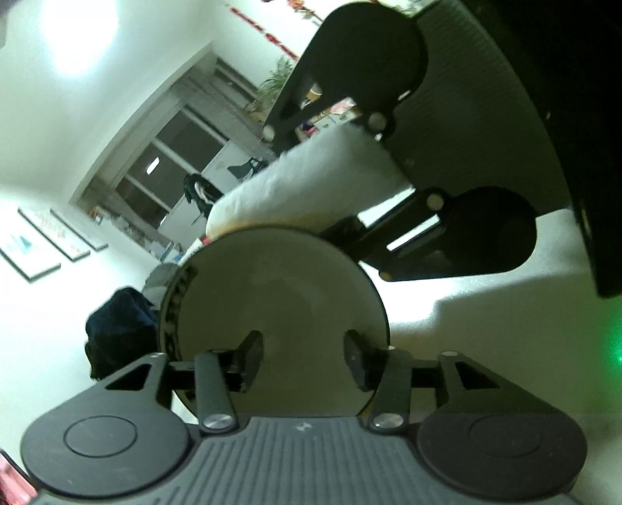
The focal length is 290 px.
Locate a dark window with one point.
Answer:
(170, 163)

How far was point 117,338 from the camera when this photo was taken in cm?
85.2

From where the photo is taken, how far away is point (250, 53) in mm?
3015

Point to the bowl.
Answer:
[280,303]

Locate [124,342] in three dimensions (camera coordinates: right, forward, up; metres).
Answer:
(-0.638, 0.858, -0.259)

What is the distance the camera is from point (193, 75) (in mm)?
3902

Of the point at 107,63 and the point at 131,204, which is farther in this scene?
the point at 131,204

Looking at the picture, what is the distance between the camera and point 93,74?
2201 mm

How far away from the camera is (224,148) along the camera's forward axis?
4.535m

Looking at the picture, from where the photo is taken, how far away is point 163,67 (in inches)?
110.64

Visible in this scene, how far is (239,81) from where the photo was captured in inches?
154.86

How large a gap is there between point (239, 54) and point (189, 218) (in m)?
2.711

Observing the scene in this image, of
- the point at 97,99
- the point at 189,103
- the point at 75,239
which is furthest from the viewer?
the point at 189,103

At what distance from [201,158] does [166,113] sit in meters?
1.057

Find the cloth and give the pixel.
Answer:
(303, 186)

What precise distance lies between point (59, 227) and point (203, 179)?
2172 millimetres

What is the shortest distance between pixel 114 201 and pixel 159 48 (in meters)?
2.508

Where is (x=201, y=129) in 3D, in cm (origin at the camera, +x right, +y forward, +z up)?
(-177.4, 435.1, 241.9)

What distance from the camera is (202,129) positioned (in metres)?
4.356

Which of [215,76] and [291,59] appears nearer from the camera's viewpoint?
[291,59]
